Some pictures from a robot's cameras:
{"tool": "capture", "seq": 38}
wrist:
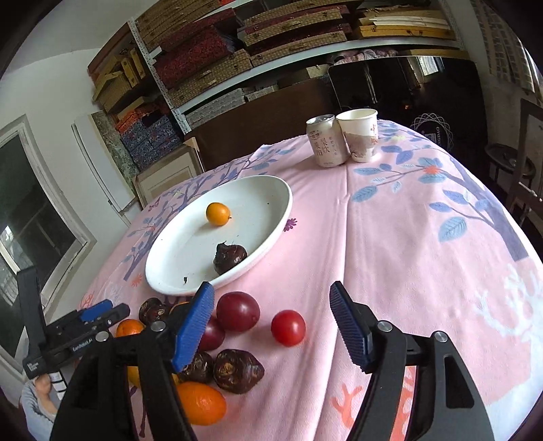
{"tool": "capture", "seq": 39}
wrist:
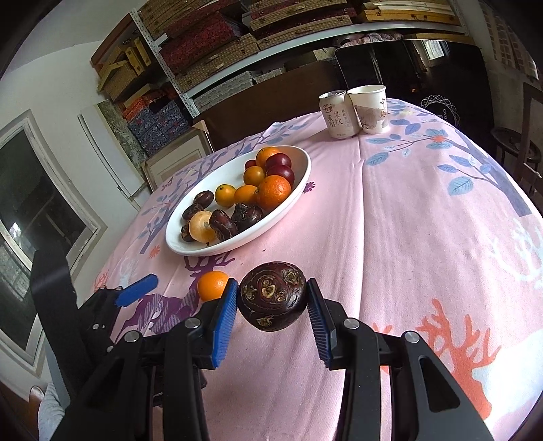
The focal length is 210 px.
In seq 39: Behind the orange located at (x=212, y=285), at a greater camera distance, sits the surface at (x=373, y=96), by 0.067 metres.
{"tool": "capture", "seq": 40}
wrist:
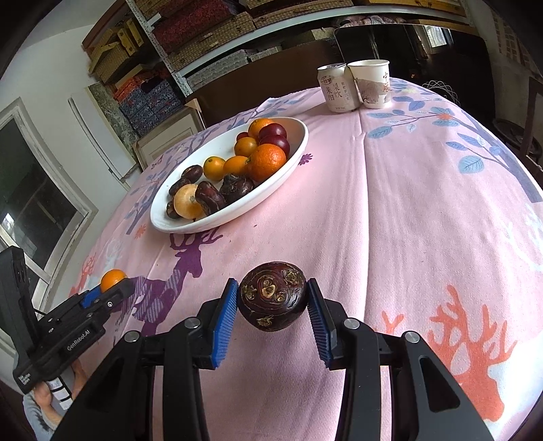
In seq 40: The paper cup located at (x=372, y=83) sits 0.244 metres from the camera.
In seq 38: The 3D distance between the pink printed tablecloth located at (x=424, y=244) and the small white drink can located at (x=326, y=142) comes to 0.238 metres.
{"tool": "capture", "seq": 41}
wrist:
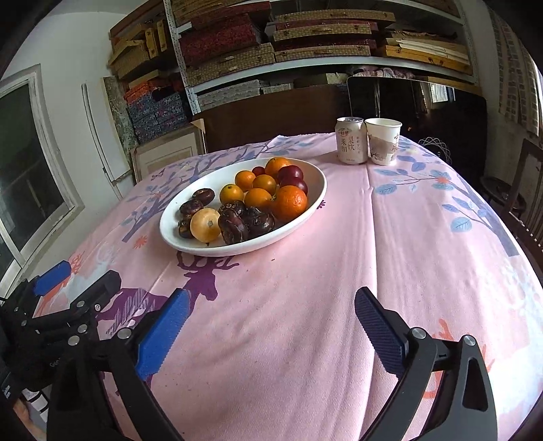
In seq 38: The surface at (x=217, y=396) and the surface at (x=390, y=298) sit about 0.158 metres from each other.
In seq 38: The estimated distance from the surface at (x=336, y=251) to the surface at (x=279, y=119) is 1.002 metres.
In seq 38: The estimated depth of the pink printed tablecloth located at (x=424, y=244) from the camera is 0.162 metres.
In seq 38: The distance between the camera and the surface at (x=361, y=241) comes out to 0.205 metres.
